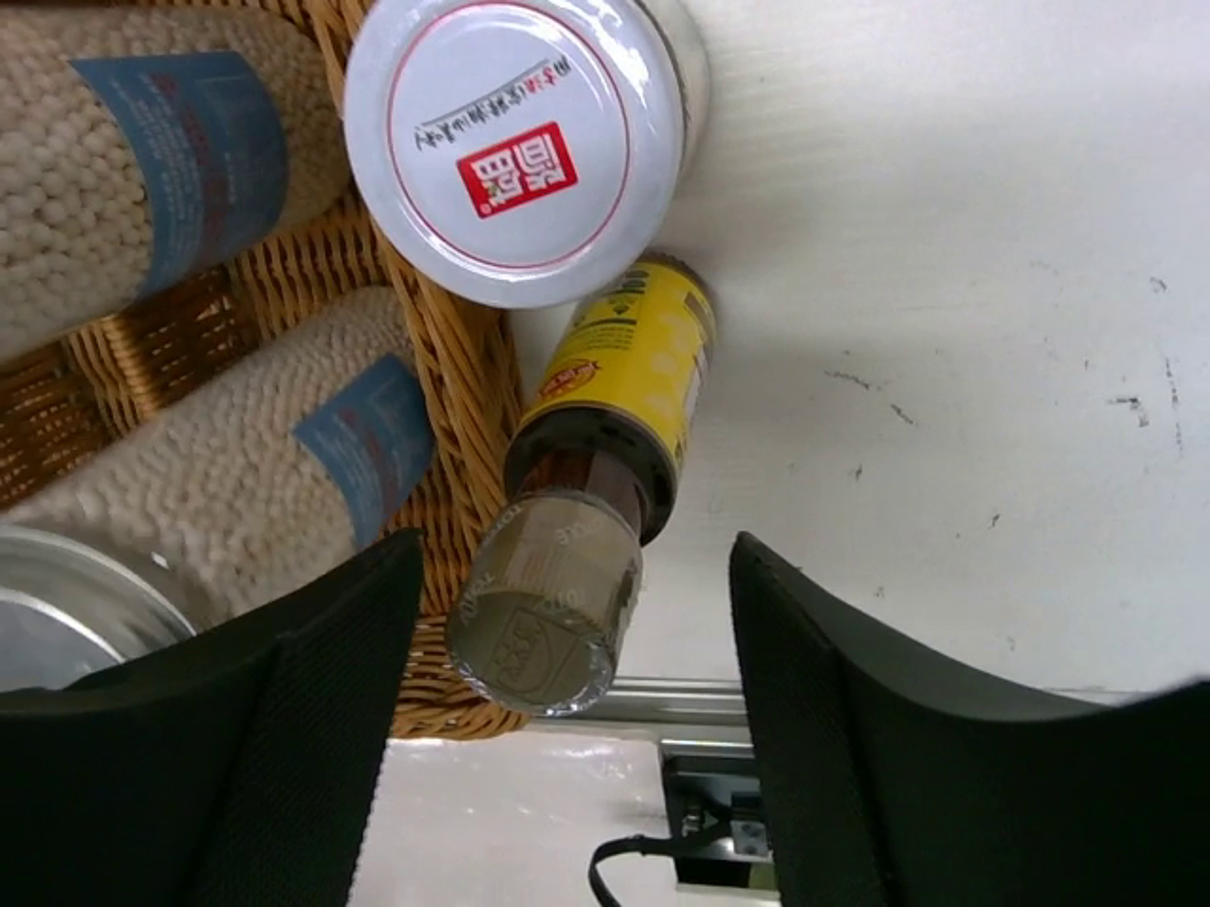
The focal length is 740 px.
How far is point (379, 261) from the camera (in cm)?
24.0
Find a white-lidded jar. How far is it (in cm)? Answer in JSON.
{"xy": [515, 152], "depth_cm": 13.0}
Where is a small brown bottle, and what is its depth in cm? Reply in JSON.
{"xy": [615, 376], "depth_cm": 16.1}
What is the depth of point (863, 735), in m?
0.071
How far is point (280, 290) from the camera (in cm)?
25.4
